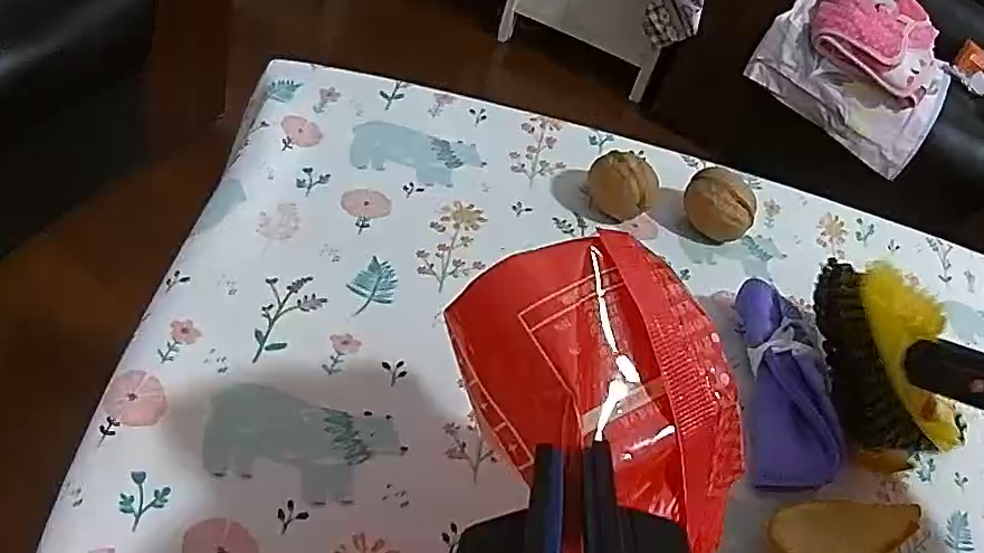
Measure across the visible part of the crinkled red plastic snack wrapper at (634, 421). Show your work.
Physical size ≈ 7.4 cm
Endpoints: (504, 259), (721, 528)
Size in pixels = sqrt((721 - 504)^2 + (528 - 259)^2) = 346 px
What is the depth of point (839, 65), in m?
1.200
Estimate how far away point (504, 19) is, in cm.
155.2
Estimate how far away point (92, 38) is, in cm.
65.0
